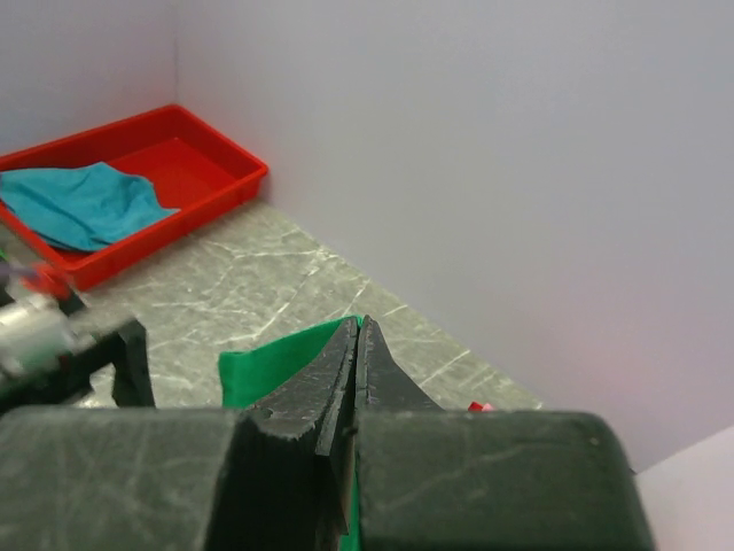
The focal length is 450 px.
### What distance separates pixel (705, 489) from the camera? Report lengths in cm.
Roughly 61.8 cm.

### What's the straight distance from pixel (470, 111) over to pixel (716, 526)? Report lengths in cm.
~62.8 cm

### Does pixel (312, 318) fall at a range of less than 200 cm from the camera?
Yes

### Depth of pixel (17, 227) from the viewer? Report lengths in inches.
The camera is 27.4 in from pixel (17, 227).

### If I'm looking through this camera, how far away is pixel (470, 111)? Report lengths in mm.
About 648 mm.

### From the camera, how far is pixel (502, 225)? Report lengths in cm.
Somewhere near 70.9 cm.

